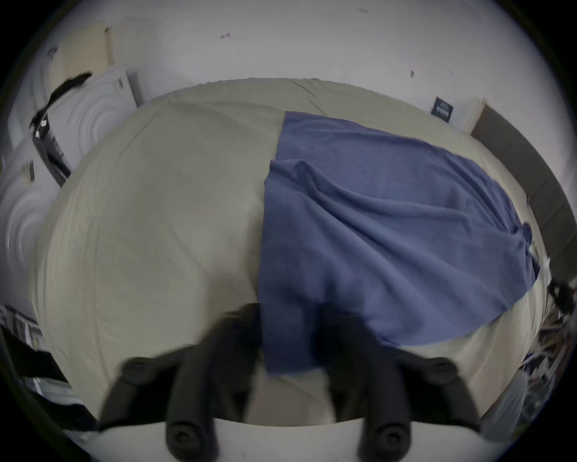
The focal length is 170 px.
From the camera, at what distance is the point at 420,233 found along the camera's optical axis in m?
0.17

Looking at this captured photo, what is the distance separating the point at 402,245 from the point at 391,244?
0.56 inches

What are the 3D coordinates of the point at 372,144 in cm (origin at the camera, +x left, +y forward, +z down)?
(-11.9, 20.3, -12.4)

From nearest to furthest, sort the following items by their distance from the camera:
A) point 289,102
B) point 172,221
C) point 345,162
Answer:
point 172,221 → point 345,162 → point 289,102

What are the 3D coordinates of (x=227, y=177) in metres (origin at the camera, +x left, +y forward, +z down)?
(0.064, 0.165, -0.056)

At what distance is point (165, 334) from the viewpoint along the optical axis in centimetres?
9.0

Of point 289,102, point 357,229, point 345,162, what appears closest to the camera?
point 357,229

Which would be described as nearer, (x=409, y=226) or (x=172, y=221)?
(x=172, y=221)

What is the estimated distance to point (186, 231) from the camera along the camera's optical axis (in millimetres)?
133

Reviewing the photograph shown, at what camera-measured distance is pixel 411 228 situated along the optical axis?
17.6 cm

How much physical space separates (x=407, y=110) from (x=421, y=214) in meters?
0.50

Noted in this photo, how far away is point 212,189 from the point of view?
0.518 ft

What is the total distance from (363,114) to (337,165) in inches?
8.26

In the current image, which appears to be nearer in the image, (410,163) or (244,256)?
(244,256)

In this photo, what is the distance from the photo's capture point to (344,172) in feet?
0.67

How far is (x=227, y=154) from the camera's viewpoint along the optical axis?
0.19 m

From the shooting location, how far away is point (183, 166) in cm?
17.9

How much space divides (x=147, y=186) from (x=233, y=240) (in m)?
0.16

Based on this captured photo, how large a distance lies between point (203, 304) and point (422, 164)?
1.154 ft

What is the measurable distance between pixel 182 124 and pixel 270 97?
212 millimetres

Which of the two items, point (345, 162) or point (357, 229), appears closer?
point (357, 229)

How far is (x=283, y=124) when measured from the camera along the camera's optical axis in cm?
22.7

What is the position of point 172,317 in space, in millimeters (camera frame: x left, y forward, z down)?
(87, 98, 64)
